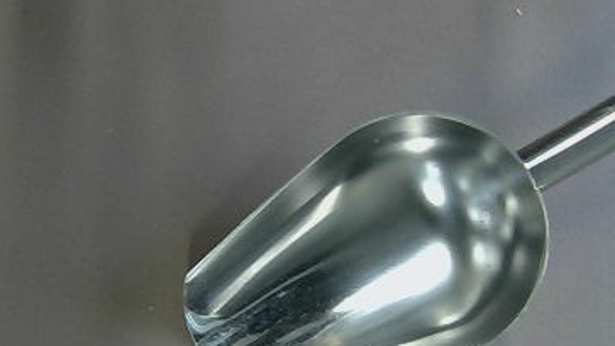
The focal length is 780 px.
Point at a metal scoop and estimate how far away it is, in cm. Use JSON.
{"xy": [373, 263], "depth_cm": 31.5}
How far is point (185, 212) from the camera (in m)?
0.335
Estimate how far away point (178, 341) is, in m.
0.335
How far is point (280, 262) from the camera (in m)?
0.315
